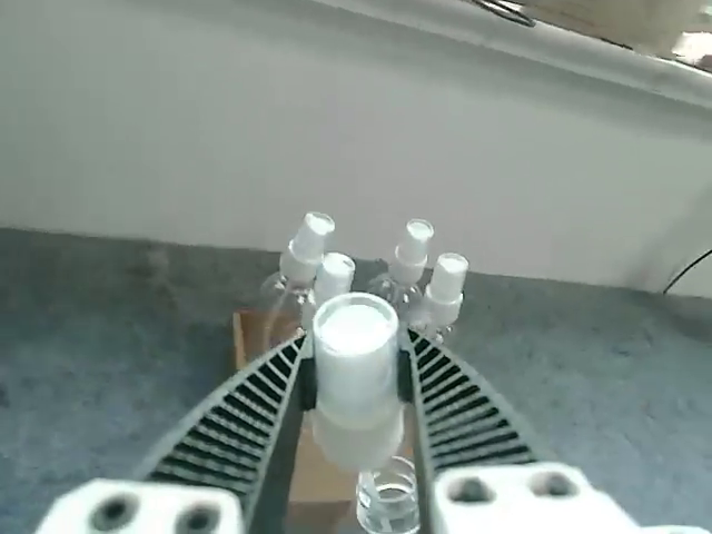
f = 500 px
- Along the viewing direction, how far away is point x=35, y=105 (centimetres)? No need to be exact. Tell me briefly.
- From the lens, point x=35, y=105 is about 43 centimeters away.
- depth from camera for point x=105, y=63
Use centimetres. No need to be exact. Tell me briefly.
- Point x=105, y=63 sits 43 centimeters from the camera.
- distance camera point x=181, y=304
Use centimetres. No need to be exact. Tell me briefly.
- In camera coordinates, point x=181, y=304 has a depth of 45 centimeters.
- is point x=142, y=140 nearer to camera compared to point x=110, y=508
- No
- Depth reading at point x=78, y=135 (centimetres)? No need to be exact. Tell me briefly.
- Relative to the camera, point x=78, y=135 sits at a depth of 45 centimeters.
